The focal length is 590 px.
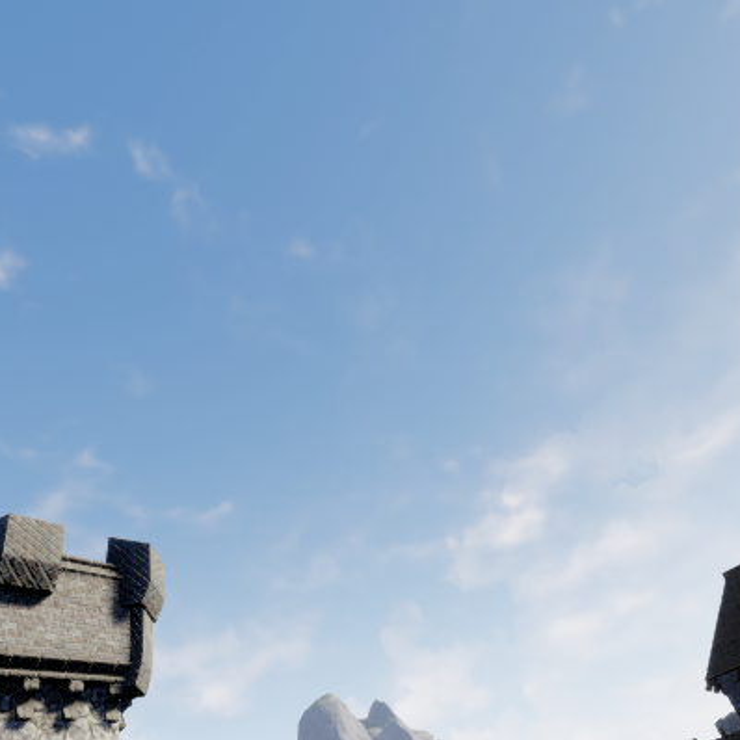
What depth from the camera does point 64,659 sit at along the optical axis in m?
13.2

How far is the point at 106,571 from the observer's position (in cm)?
1555

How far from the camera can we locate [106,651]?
14030mm

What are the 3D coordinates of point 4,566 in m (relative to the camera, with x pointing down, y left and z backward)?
(4.74, 8.55, -13.38)

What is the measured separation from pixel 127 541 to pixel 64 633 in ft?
10.6

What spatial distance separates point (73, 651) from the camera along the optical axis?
13.5 metres

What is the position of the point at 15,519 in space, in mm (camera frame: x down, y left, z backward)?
(3861, 8742, -14271)

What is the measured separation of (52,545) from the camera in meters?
14.5

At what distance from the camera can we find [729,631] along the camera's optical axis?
3221 cm

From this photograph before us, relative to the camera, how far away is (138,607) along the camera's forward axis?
1530 centimetres

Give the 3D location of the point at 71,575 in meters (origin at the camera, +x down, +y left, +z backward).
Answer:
(5.49, 7.74, -14.80)

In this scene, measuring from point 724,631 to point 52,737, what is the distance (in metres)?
34.8

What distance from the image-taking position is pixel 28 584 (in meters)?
13.6

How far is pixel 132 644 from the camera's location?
47.9ft
